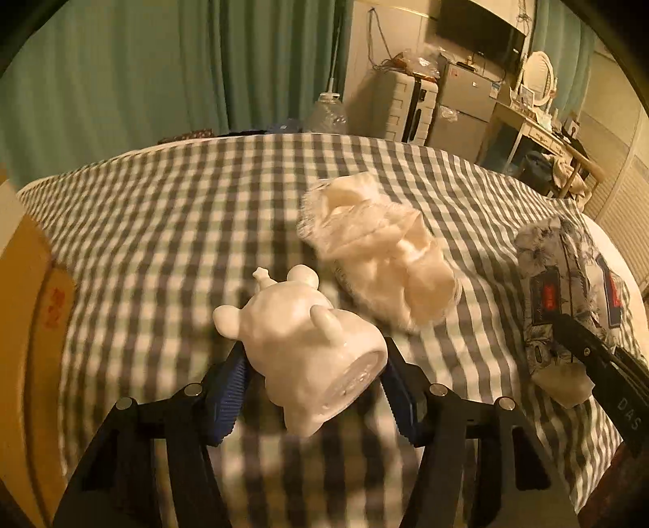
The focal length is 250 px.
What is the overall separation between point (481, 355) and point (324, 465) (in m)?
0.113

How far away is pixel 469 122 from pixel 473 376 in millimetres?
1597

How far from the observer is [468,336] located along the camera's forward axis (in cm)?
13.3

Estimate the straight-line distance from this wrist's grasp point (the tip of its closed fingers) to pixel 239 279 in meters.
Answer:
0.060

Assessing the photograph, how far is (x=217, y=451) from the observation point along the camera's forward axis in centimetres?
9.2

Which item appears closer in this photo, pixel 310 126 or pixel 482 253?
pixel 482 253

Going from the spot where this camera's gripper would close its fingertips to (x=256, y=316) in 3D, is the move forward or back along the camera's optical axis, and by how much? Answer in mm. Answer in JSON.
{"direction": "back", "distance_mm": 29}

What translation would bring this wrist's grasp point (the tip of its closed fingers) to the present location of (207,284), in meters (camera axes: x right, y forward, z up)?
(-0.067, 0.014, 0.031)

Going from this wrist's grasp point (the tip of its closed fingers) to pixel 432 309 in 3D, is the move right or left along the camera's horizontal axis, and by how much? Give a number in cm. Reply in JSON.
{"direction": "right", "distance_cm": 6.1}

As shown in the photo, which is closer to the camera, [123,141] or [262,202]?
[262,202]

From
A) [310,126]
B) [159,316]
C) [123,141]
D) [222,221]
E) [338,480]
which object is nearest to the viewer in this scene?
[338,480]

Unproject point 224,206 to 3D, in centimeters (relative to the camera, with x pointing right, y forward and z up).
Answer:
(-7.2, 18.1, 5.6)

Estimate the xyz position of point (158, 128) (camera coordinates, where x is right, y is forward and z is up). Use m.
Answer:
(-0.759, 0.872, 0.718)

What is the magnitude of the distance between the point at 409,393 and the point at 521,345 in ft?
0.421

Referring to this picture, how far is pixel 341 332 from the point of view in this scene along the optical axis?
8.8cm

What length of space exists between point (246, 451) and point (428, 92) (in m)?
1.525

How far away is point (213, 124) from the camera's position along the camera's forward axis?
1414 mm

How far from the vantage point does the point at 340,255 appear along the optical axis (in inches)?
4.80

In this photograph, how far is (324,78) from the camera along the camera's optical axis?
1270mm

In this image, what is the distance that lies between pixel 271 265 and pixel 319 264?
0.098 ft

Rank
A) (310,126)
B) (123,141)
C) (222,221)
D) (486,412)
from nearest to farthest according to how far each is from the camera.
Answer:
(486,412) → (222,221) → (123,141) → (310,126)

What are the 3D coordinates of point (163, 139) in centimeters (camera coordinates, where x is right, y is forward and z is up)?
(-77.6, 95.6, 70.6)

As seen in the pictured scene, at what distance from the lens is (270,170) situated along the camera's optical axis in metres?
0.204

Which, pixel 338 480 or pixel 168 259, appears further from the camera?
pixel 168 259

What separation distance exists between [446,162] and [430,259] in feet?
0.610

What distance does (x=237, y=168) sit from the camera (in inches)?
8.07

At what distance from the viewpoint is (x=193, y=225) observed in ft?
0.559
